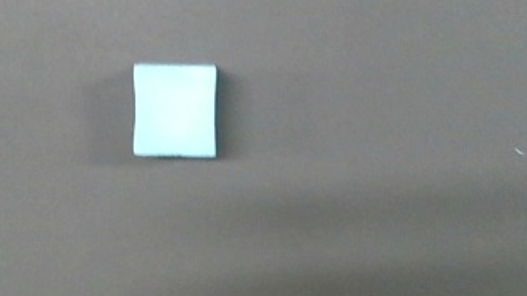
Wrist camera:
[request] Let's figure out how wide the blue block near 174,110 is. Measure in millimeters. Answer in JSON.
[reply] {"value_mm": 59}
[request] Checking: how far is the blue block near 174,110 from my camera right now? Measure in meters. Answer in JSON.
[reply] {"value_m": 0.446}
